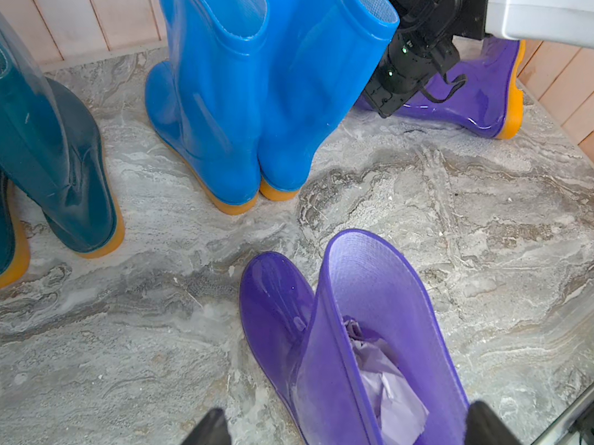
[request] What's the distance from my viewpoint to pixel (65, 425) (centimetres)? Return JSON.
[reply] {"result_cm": 38.4}
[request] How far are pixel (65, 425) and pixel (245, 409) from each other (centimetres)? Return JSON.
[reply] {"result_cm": 16.3}
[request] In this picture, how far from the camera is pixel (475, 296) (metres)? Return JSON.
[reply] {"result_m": 0.467}
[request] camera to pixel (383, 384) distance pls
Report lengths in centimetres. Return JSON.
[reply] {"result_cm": 21.9}
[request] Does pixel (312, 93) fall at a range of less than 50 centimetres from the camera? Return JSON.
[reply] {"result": true}
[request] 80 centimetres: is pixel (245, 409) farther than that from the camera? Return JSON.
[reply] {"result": false}
